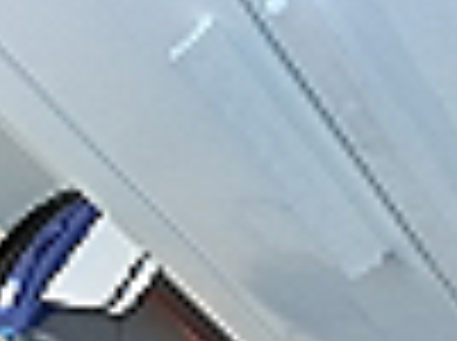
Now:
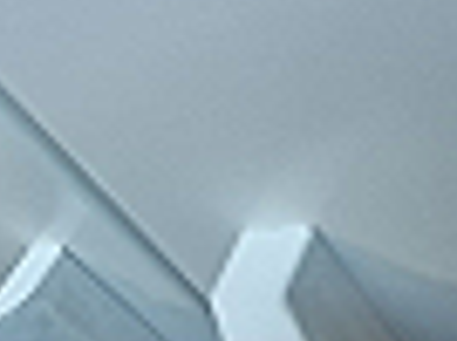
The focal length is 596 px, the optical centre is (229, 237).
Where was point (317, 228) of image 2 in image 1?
out of view
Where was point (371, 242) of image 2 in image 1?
out of view
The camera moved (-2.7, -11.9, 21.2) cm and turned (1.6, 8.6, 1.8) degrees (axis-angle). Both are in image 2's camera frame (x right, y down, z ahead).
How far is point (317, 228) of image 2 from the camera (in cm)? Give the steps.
In image 1: out of view, so can't triangulate
Estimated depth: about 8.8 cm
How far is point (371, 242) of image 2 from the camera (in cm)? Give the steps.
In image 1: out of view, so can't triangulate
Estimated depth: about 8.5 cm
